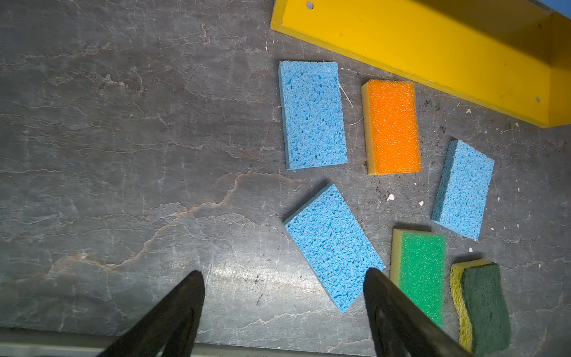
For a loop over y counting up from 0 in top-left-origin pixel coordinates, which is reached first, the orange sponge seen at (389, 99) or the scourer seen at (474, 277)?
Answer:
the orange sponge
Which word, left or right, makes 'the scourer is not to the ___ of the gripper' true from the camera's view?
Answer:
left
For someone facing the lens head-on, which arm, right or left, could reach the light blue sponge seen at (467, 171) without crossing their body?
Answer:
left
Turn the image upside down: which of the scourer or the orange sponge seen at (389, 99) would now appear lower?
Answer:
the orange sponge
